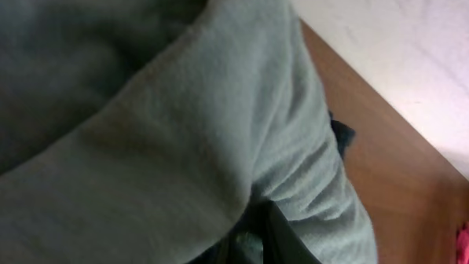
[request] What depth does the camera see the grey cloth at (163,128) at? No need to be exact. Tell me briefly.
[reply] Close to 0.08 meters.
[request] What's the lateral misalignment of the grey cloth relative to the jaws? No need to be exact. Tell me briefly.
[reply] Close to 0.03 meters to the left.
